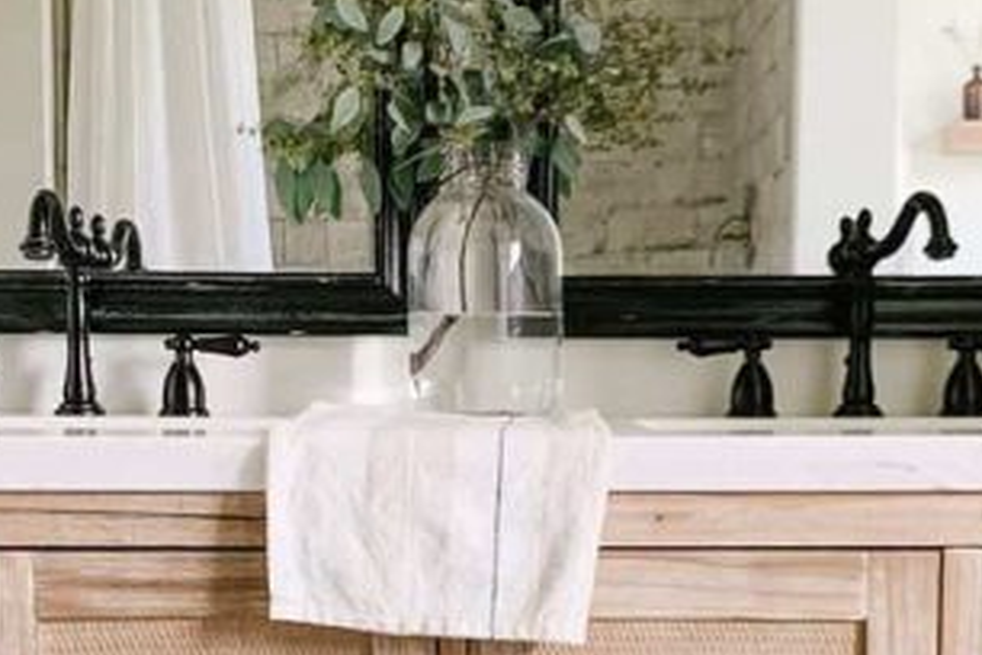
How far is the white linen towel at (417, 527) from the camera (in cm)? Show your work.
Endpoints: (266, 521), (604, 521)
Real span ≈ 28.3 cm
Span in pixels = 604 - 266 = 338 px
Focal length ≈ 1460 px
Distance = focal length × real span / span in pixels = 1460 × 28.3 / 338 = 122.2 cm
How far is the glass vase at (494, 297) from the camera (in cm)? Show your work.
Endpoints: (492, 150), (491, 415)
Real span ≈ 29.0 cm
Span in pixels = √((492 - 491)² + (415 - 150)²) = 265 px
Distance = focal length × real span / span in pixels = 1460 × 29.0 / 265 = 159.8 cm
